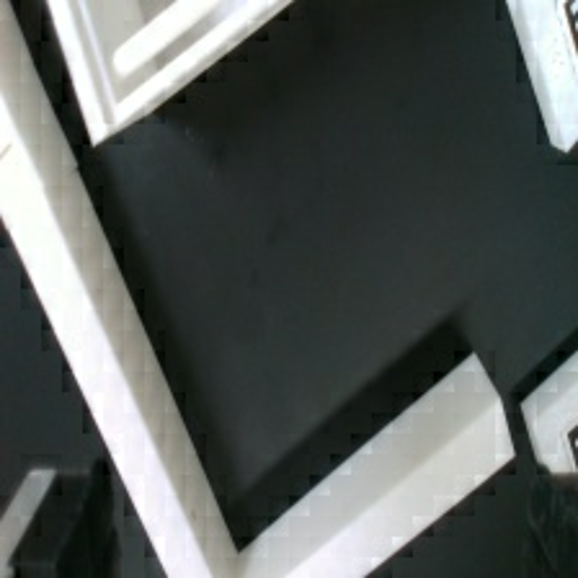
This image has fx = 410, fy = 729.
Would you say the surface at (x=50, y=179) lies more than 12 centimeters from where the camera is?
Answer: Yes.
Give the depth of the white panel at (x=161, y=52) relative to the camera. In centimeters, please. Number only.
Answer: 15.2
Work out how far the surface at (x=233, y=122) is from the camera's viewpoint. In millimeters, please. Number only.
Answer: 199
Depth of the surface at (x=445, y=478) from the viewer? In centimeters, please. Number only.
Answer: 20.1
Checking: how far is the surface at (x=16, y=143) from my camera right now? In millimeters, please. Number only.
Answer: 174
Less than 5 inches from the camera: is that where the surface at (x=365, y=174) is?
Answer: No.
